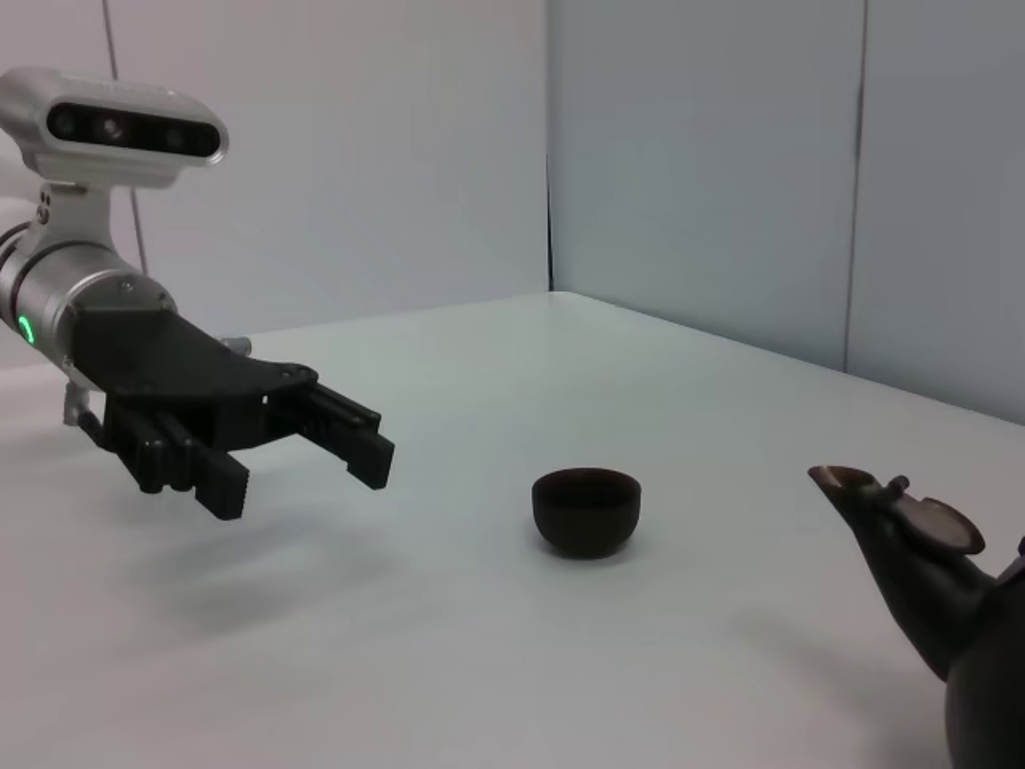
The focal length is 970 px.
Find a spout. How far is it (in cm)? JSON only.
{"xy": [899, 543], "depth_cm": 29.1}
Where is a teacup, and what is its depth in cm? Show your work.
Position in the image: (588, 507)
Opposite edges: (534, 513), (639, 513)
Size in the image = 639 - 534 = 105 px
True size ≈ 4.9 cm
Depth = focal length * true size / size in the image = 970 * 4.9 / 105 = 45.3 cm
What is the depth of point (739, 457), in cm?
56.1
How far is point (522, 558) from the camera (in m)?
0.449
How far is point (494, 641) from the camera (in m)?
0.383
